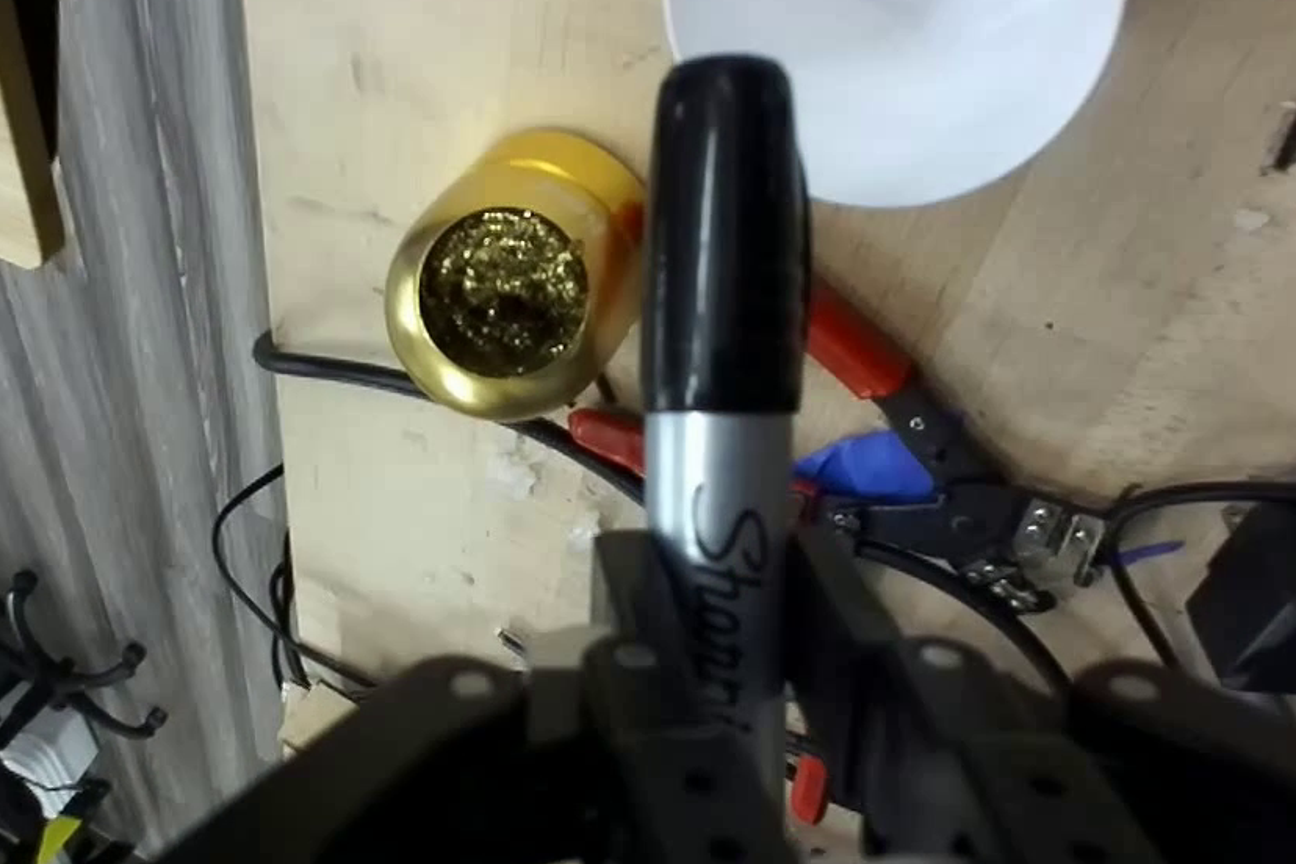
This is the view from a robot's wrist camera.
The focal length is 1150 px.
Question: How wide must the gripper open to fit around the gold pot at [514, 284], in millimetres?
Answer: 64 mm

Question: Report the depth value at the gold pot at [514, 284]. Report lengths in millimetres.
Answer: 307 mm

